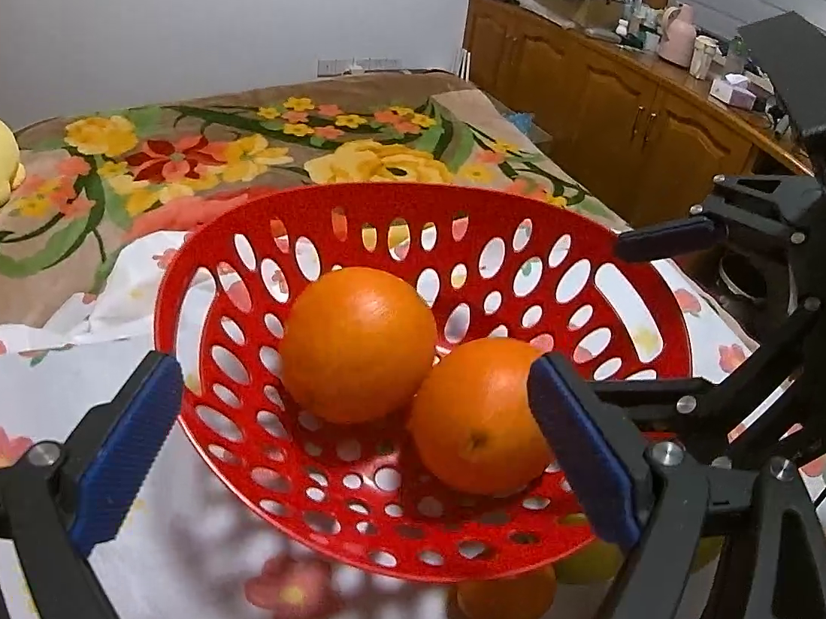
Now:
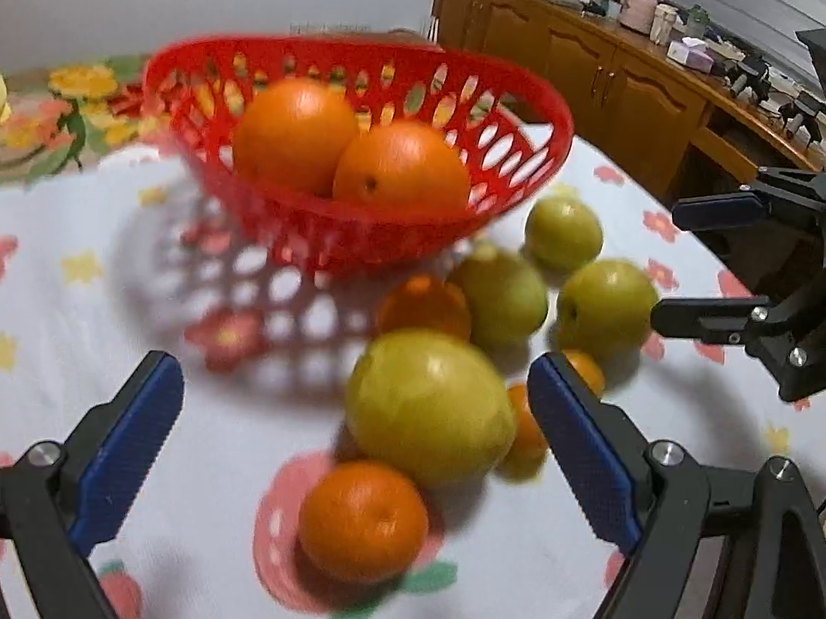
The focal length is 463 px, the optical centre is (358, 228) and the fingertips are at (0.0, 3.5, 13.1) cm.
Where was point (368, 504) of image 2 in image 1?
out of view
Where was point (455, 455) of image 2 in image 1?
out of view
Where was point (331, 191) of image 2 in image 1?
[406, 425]
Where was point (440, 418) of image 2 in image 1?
out of view
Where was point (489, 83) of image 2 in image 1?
[584, 247]
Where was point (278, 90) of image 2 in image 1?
[334, 286]
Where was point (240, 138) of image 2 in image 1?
[290, 351]
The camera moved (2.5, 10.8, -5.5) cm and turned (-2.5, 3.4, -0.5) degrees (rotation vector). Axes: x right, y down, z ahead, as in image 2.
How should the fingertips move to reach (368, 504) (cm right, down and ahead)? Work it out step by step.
In image 1: out of view, so can't triangulate
Depth ~ 13.2 cm
Right of the camera ~ 0.4 cm
Down from the camera ~ 9.0 cm
Offset = (right, down, depth) - fingertips = (0.4, 9.0, 13.2) - (0.0, 3.5, 13.1) = (0.4, 5.5, 0.1) cm
If I closed now, would that point be between the fingertips? no
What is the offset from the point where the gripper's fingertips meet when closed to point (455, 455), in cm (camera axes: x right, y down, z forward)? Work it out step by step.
In image 1: out of view, so can't triangulate
Depth ~ 14.5 cm
Right of the camera ~ 3.4 cm
Down from the camera ~ 7.9 cm
Offset = (right, down, depth) - fingertips = (3.4, 7.9, 14.5) - (0.0, 3.5, 13.1) = (3.4, 4.4, 1.4) cm
If I closed now, would that point be between the fingertips? no
